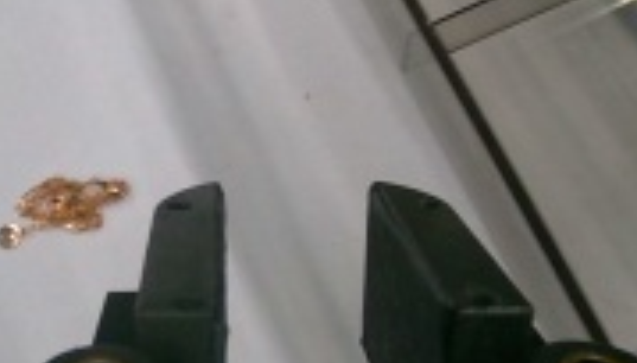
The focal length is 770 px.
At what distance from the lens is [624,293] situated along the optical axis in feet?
0.724

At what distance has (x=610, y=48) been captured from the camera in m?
0.245

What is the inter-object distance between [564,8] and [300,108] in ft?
0.287

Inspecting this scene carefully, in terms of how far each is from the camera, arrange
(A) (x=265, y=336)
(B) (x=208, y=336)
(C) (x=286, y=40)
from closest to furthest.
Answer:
(B) (x=208, y=336)
(A) (x=265, y=336)
(C) (x=286, y=40)

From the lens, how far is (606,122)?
0.237 metres

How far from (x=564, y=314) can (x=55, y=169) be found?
0.150 metres

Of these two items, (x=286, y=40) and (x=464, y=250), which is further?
(x=286, y=40)

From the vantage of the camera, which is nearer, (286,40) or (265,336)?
(265,336)

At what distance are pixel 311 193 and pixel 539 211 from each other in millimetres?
64

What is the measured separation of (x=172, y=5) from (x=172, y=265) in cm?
17.6

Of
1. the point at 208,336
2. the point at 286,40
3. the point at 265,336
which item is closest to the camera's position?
the point at 208,336

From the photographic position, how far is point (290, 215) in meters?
0.223

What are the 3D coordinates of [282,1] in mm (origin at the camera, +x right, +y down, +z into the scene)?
(-12, -57, 245)

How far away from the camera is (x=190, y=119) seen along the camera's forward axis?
9.10 inches

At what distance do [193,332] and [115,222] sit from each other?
154 millimetres

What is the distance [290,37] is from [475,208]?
7.6cm

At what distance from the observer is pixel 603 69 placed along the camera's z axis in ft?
0.796

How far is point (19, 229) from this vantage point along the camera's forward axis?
8.55 inches

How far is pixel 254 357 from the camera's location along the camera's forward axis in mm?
210

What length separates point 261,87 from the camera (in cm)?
23.6

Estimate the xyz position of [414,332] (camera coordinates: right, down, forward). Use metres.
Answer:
(0.010, 0.016, 0.085)

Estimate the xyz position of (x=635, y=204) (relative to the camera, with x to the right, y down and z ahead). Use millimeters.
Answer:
(88, 7, 229)

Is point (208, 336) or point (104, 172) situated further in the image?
point (104, 172)
